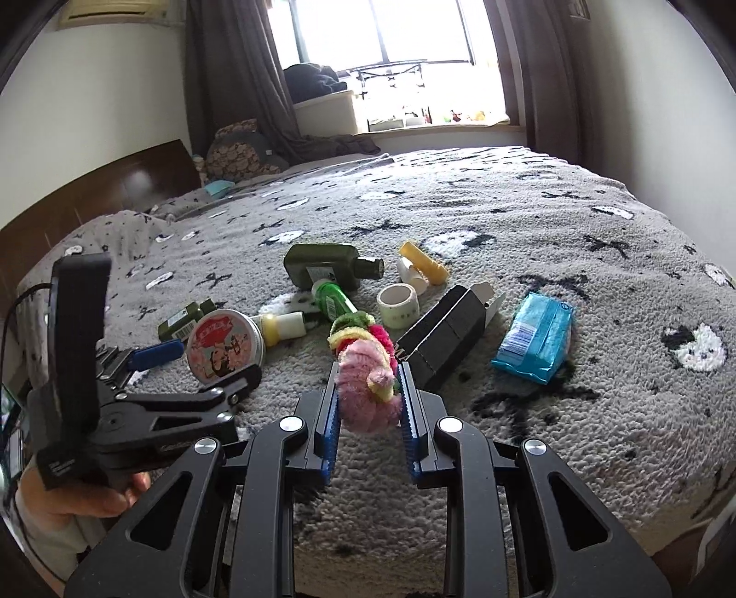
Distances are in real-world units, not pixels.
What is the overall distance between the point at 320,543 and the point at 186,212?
136.0cm

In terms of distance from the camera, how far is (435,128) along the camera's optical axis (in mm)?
1401

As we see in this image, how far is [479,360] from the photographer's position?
185mm

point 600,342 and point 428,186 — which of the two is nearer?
point 600,342

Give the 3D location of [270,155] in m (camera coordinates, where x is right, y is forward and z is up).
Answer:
(-0.605, 1.529, 0.916)

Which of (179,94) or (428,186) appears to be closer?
(428,186)

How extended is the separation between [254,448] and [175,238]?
984mm

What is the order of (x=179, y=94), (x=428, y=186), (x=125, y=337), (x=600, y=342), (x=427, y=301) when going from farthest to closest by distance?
(x=179, y=94), (x=428, y=186), (x=125, y=337), (x=427, y=301), (x=600, y=342)

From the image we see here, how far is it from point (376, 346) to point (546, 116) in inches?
68.60

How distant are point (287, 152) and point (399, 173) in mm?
1141

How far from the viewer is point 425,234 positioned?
38.3 centimetres

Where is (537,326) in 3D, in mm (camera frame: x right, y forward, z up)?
(122, 176, -17)

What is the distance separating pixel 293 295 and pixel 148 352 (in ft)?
0.58

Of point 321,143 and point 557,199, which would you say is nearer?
point 557,199

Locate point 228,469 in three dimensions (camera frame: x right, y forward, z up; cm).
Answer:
(-3.7, 6.0, -4.5)

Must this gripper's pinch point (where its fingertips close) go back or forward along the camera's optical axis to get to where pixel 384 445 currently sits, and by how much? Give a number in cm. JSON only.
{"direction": "forward", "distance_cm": 2.1}

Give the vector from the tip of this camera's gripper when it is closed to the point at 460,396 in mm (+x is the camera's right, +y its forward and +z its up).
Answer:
(57, 36, -23)

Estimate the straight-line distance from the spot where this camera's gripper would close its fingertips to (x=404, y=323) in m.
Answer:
0.11

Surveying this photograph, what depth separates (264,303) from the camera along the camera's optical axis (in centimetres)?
31.8

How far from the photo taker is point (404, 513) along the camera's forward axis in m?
0.12

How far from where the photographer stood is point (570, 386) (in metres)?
0.14

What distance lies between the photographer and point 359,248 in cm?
38.7

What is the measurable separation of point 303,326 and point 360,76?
198.9 centimetres

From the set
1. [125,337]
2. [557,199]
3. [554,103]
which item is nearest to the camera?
[125,337]

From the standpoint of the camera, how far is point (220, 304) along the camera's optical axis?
1.109 feet

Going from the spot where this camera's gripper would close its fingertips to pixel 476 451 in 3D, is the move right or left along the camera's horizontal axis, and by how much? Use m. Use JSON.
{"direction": "right", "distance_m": 0.027}

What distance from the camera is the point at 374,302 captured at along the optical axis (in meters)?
0.28
